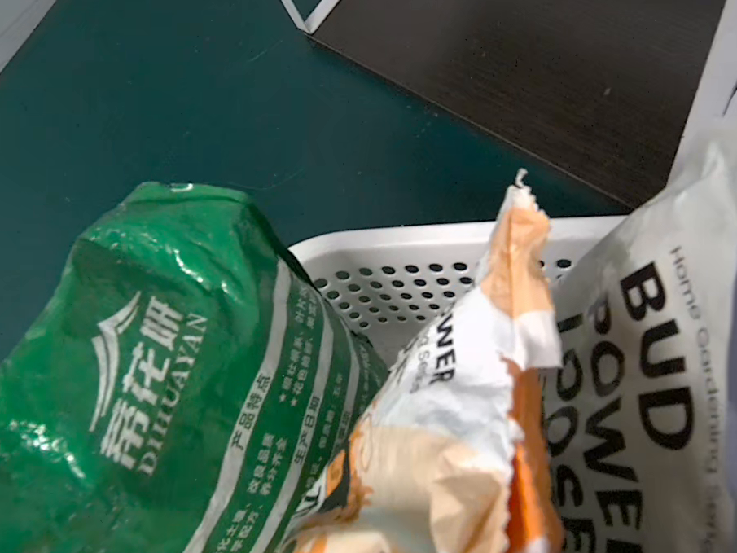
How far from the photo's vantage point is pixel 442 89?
1.225ft

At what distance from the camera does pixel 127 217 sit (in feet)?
0.48

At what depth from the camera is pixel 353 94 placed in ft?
1.31

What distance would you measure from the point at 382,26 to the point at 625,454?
1.186 feet

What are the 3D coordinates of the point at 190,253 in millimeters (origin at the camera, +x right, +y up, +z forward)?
(-44, 5, 142)

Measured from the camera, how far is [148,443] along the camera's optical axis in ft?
0.41

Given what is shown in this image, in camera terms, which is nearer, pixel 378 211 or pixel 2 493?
pixel 2 493

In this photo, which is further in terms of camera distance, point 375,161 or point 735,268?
point 375,161

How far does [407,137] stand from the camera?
374 mm

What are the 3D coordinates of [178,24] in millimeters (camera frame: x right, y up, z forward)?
(-162, 204, 486)

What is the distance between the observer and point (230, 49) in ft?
1.49

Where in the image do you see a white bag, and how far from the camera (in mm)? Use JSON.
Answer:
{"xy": [645, 444], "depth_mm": 115}

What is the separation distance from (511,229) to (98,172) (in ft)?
1.43

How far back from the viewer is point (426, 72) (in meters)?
0.38

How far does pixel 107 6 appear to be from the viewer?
0.53m

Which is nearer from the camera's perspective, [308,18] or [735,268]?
[735,268]

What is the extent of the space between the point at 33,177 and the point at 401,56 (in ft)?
1.05
